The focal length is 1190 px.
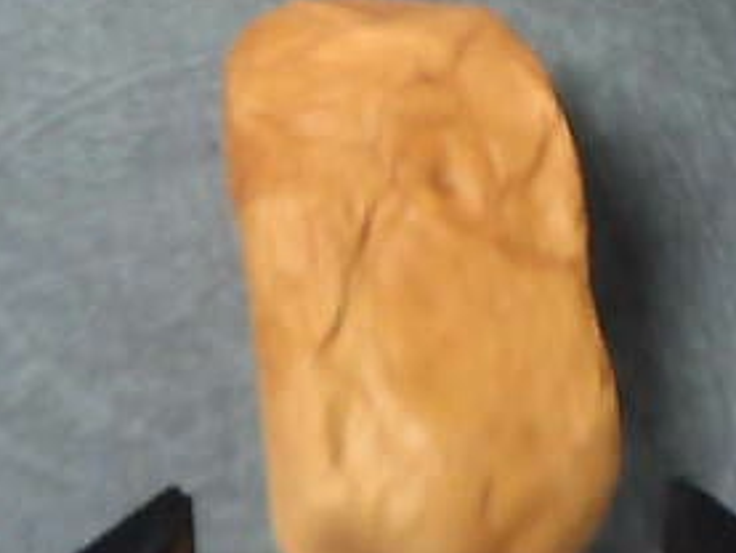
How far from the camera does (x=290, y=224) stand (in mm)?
156

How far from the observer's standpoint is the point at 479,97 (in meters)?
0.160

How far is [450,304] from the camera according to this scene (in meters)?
0.151

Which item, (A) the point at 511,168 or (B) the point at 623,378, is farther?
(B) the point at 623,378

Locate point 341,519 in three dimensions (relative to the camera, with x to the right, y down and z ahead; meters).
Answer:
(-0.003, 0.030, 0.148)

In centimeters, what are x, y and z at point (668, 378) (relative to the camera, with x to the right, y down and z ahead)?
(4.9, 1.7, 19.5)

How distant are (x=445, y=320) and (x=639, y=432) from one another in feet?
0.193

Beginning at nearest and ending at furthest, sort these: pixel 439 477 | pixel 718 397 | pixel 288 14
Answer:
1. pixel 439 477
2. pixel 288 14
3. pixel 718 397

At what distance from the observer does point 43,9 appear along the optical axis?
0.707 ft

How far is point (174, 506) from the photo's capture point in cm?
11.8

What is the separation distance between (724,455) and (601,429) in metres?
0.049

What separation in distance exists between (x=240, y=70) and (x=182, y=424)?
6.2 cm

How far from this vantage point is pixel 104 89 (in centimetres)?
21.2

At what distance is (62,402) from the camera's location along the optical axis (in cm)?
20.0

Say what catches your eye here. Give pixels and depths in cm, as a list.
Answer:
- potato (421, 301): 15.1 cm

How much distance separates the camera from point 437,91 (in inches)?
6.30

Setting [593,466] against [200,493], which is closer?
[593,466]
